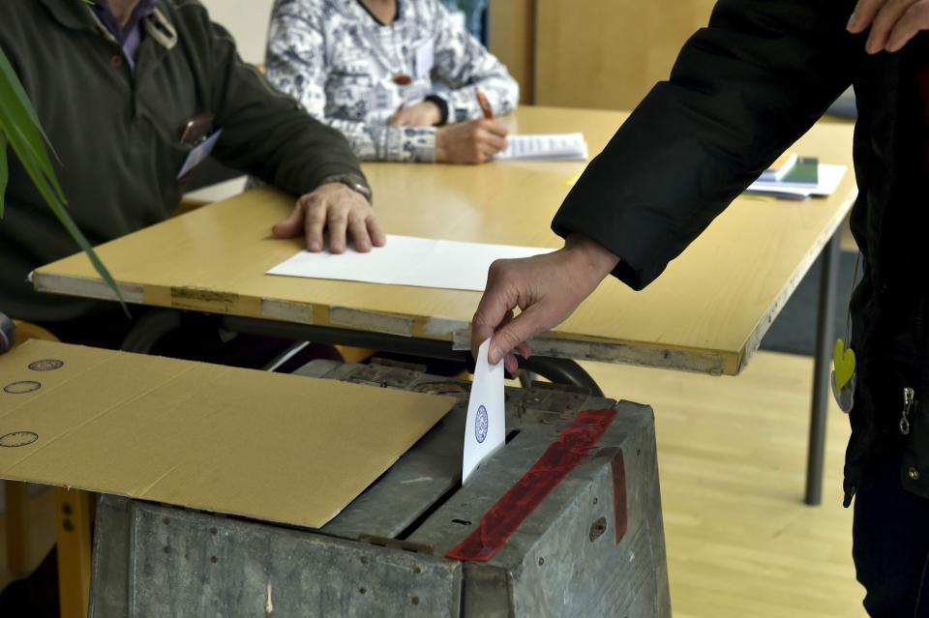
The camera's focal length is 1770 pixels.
Which is more close to camera, the surface at (908,231) or the printed document seen at (546,147)?
Answer:
the surface at (908,231)
What is the depth value of the cuff of sleeve seen at (616,231)?
Answer:
The depth is 1.74 m.
What is the distance between the camera and the red tape on ballot box seen at (534,486)?
Answer:
Roughly 1.72 m from the viewpoint.
Depth estimate for the white paper on table seen at (409,262), please.
Answer:
2.18 m.
Check whether the distance from the camera to the surface at (163,54) exceeds 5 m. Yes or no?
Answer:
no
Does the surface at (182,291) or the surface at (763,199) sit farther from the camera?
Answer:
Probably the surface at (763,199).
